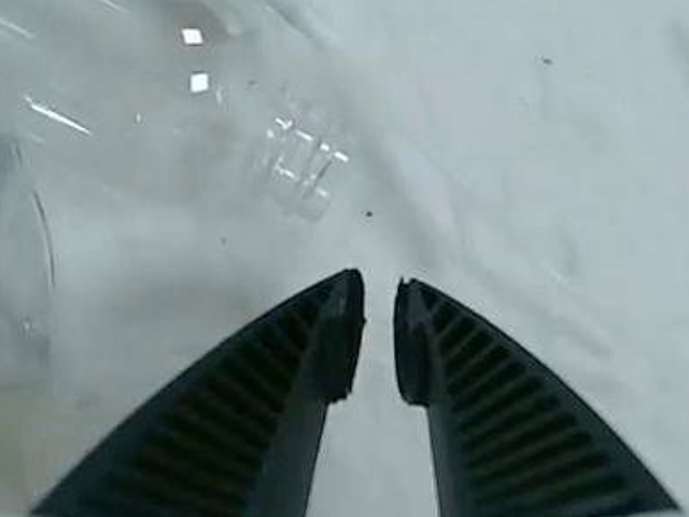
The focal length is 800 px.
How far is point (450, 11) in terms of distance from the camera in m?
0.180

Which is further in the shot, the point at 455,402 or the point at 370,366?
the point at 370,366

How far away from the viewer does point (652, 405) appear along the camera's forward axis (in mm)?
167

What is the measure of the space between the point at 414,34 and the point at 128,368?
3.65 inches

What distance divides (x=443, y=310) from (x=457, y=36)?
7.9 centimetres

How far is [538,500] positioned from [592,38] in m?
0.129

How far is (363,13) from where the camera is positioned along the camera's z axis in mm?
179

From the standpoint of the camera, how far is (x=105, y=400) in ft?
0.510

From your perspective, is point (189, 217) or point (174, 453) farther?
point (189, 217)

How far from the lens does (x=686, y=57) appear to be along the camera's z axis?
0.185 meters

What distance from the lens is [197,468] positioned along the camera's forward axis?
94 millimetres

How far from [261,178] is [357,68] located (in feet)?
0.108

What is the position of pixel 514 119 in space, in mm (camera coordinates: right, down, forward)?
(38, -31, 176)

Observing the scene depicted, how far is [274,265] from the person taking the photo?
0.164 meters

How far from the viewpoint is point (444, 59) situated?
0.177m

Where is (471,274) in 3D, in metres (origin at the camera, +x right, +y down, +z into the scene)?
(0.027, 0.003, 0.168)

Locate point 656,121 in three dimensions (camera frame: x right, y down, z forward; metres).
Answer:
(0.073, -0.032, 0.180)

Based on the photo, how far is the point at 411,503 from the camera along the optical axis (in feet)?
0.524

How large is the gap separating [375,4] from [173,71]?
47mm

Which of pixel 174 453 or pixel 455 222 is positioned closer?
pixel 174 453
